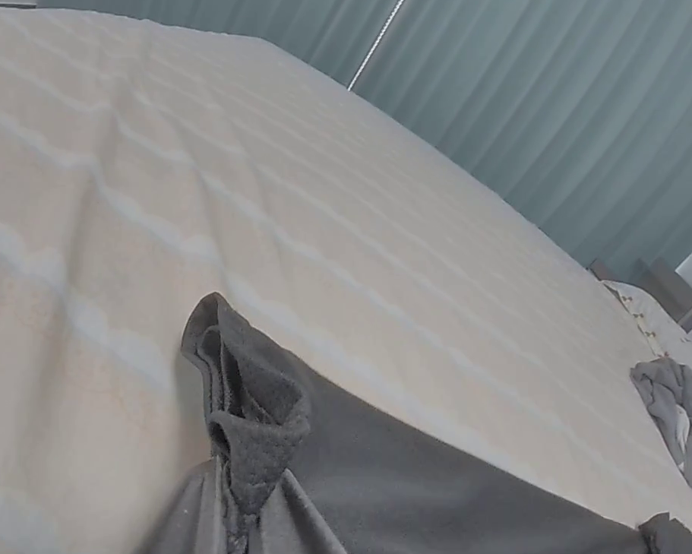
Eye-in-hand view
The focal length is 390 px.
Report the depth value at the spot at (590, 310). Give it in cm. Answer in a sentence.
Relative to the camera, the spot at (590, 310) sits at a depth of 84.5 centimetres.
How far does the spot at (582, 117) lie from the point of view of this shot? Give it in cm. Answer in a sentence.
Looking through the camera, the spot at (582, 117) is about 145.6 centimetres away.
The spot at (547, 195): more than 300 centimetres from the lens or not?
no
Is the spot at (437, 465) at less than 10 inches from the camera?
yes
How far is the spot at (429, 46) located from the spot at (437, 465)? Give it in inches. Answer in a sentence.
From the spot at (429, 46) to the spot at (437, 465) it is 62.2 inches.
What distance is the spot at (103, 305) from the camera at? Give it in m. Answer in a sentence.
The z-distance from the camera to the spot at (103, 305) is 0.140 metres.
